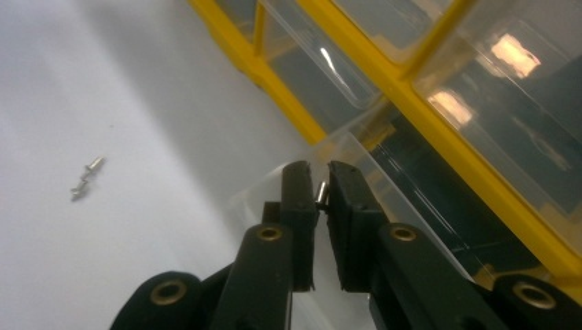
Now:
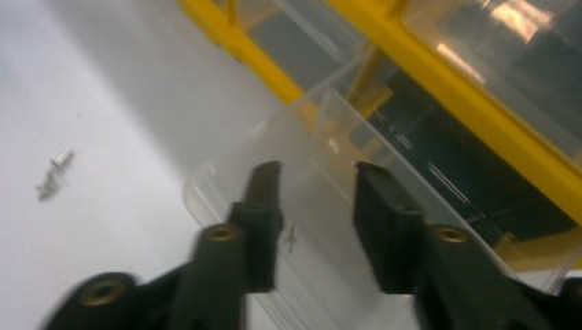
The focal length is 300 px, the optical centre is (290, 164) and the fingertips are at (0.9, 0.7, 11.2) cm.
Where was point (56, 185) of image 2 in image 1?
[88, 188]
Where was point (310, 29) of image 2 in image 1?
[332, 76]
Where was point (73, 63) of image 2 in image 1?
[106, 75]
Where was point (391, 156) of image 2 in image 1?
[389, 186]
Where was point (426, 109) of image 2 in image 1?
[422, 147]
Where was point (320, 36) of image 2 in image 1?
[340, 83]
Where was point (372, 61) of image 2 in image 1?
[383, 108]
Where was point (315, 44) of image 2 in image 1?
[332, 86]
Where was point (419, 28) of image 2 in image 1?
[424, 91]
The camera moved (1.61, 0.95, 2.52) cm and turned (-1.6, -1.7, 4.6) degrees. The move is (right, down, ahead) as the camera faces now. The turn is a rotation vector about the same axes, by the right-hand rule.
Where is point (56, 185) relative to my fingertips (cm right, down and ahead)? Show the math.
In image 1: (88, 188)
Lens distortion: small
With the camera's turn undone = (88, 188) rotated by (1.6, 1.7, -4.6) degrees = (103, 195)
Parallax in x = 103 − 56 = 47 px
Pixels from centre = 103 − 290 = -187 px
Depth = (focal length × move right − pixels from centre × move ahead) / parallax = (300 × 1.61 − (-187) × 2.52) / 47 = (483 − (-471.24)) / 47 = 954.24 / 47 = 20.3 cm
Right of the camera ≈ -16.0 cm
Down from the camera ≈ 1.4 cm
From the fingertips = (right, down, depth) − fingertips = (-16.0, 1.4, 20.3) − (0.9, 0.7, 11.2) = (-16.9, 0.7, 9.1) cm
Would the fingertips close on that exact spot? no
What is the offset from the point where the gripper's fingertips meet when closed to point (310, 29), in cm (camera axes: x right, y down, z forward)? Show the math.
In image 1: (332, 76)
Lens distortion: small
With the camera's turn undone = (332, 76) rotated by (1.6, 1.7, -4.6) degrees = (334, 63)
Parallax in y = 63 − 29 = 34 px
Pixels from centre = 63 − 164 = -101 px
Depth = (focal length × move down − pixels from centre × move ahead) / parallax = (300 × 0.95 − (-101) × 2.52) / 34 = (285 − (-254.52)) / 34 = 539.52 / 34 = 15.9 cm
Right of the camera = (x − centre x) × depth / focal length = (310 − 290) × 15.9 / 300 = 1.1 cm
Down from the camera = (y − centre y) × depth / focal length = (29 − 164) × 15.9 / 300 = -7.2 cm
From the fingertips = (right, down, depth) − fingertips = (1.1, -7.2, 15.9) − (0.9, 0.7, 11.2) = (0.2, -7.9, 4.7) cm
Would the fingertips close on that exact spot? no
